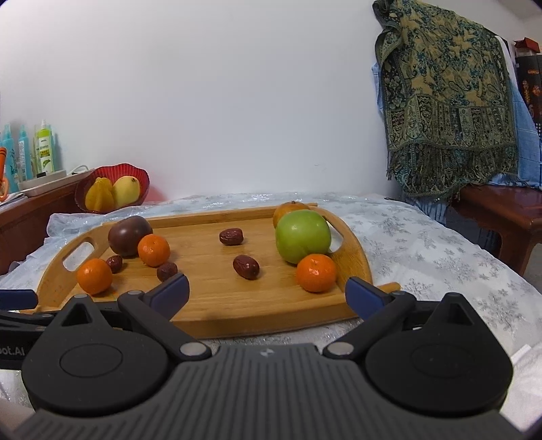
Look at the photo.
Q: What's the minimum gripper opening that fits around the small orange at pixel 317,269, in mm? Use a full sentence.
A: The real width of the small orange at pixel 317,269 is roughly 37 millimetres.
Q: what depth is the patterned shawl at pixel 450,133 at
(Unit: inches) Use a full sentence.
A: Measured from the camera, the patterned shawl at pixel 450,133 is 22.5 inches away.
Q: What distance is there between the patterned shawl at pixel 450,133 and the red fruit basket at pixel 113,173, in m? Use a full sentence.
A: The 3D distance between the patterned shawl at pixel 450,133 and the red fruit basket at pixel 113,173 comes to 1.015 metres.
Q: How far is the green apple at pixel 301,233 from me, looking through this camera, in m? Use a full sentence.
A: Along the camera's viewing axis, the green apple at pixel 301,233 is 0.247 metres out.
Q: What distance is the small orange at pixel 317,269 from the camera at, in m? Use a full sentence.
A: The small orange at pixel 317,269 lies at roughly 0.214 metres from the camera.
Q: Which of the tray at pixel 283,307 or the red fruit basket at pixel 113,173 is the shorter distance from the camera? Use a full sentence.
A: Between the tray at pixel 283,307 and the red fruit basket at pixel 113,173, the one closer to the camera is the tray.
